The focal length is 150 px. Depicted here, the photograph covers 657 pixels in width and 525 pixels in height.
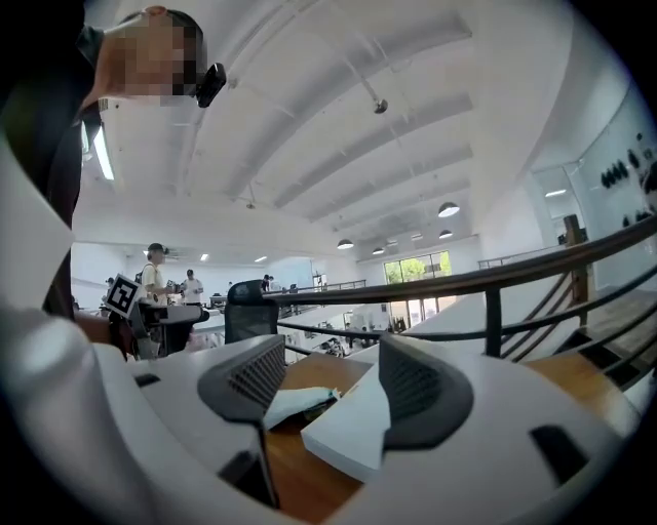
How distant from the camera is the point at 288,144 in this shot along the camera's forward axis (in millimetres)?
2368

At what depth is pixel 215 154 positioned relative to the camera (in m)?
2.22

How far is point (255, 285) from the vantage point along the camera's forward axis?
39.69 inches

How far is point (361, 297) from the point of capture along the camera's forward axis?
2.305ft

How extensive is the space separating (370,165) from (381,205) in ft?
6.50

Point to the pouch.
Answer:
(299,402)

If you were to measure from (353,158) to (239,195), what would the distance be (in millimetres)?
2967

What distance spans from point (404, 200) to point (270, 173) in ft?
13.85

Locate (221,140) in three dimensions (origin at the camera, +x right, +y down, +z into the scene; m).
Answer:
(-1.879, -2.067, 2.008)

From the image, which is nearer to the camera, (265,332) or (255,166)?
(265,332)

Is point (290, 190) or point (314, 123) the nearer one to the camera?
point (314, 123)

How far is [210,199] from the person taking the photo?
3339 millimetres

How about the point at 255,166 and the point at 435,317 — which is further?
the point at 255,166

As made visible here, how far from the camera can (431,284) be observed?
52.6 centimetres

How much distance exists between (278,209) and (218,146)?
2.90 meters

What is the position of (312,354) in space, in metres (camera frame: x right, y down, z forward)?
(-0.073, 0.469, 0.676)

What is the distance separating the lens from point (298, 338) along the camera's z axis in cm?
463.1

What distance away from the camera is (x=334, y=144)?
9.120ft
